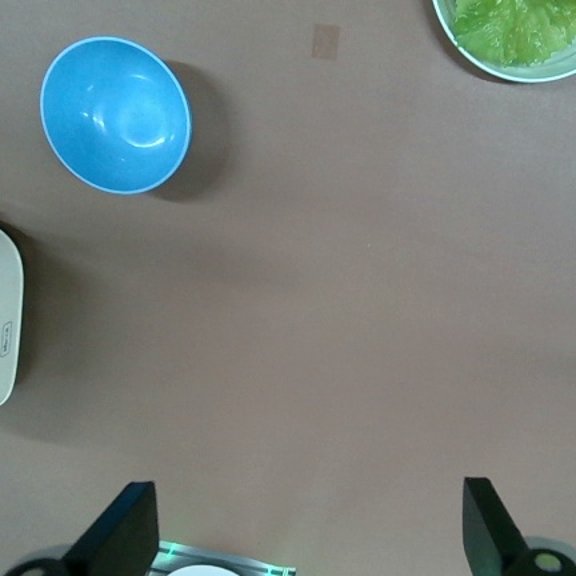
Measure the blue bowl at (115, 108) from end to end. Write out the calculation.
Real size: about 13.0 cm
Opposite edges: (65, 165), (165, 65)
Size in the image = sqrt((165 - 65)^2 + (165 - 65)^2) = 141 px
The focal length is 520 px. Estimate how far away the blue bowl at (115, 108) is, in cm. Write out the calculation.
Distance from the camera = focal length * real size / size in the image = 520 * 13.0 / 141 = 47.9 cm
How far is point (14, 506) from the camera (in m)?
0.683
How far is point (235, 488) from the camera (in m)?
0.662
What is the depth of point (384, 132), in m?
0.512
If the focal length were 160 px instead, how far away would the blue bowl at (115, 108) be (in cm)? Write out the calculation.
Distance from the camera = focal length * real size / size in the image = 160 * 13.0 / 141 = 14.8 cm
